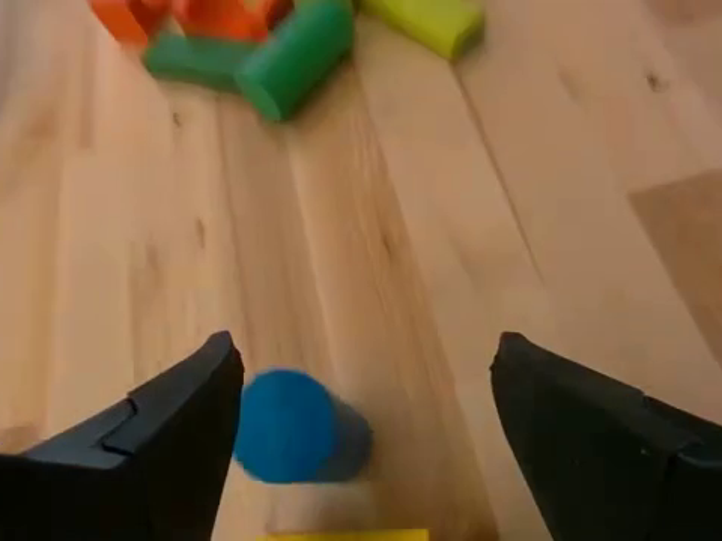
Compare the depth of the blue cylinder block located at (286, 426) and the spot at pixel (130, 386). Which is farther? The farther one is the spot at pixel (130, 386).
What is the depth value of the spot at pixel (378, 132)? It's roughly 9.3 inches from the lens.
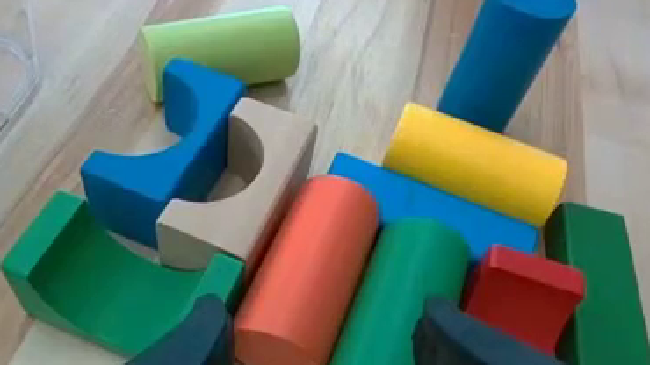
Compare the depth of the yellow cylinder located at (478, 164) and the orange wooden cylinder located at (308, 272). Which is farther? The farther one is the yellow cylinder.
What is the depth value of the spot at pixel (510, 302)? It's roughly 6.8 inches from the lens.
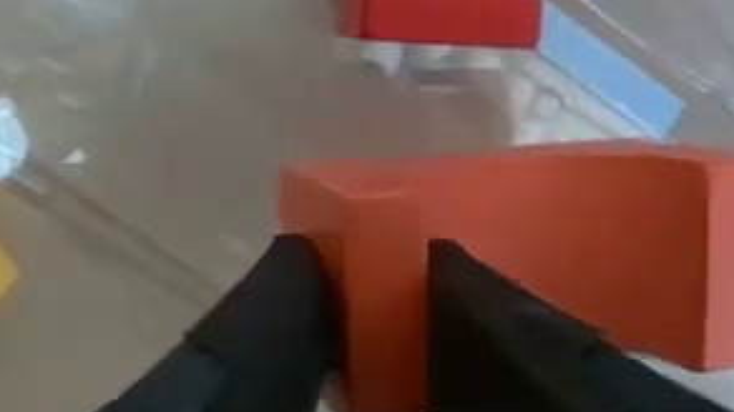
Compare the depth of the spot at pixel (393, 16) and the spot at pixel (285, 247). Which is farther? The farther one is the spot at pixel (393, 16).
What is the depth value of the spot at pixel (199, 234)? It's roughly 6.6 inches from the lens.
